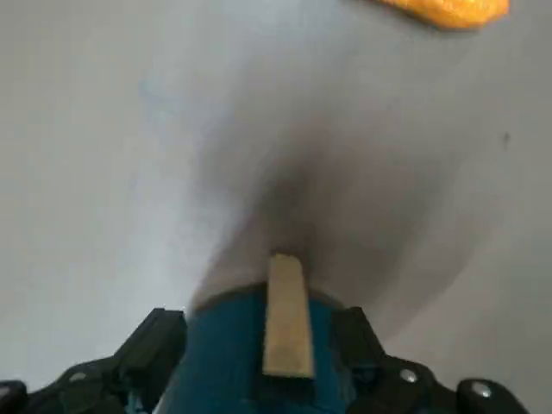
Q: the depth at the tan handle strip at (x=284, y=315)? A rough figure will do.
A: 27 centimetres
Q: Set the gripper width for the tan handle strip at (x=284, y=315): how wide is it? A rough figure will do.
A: 4 centimetres
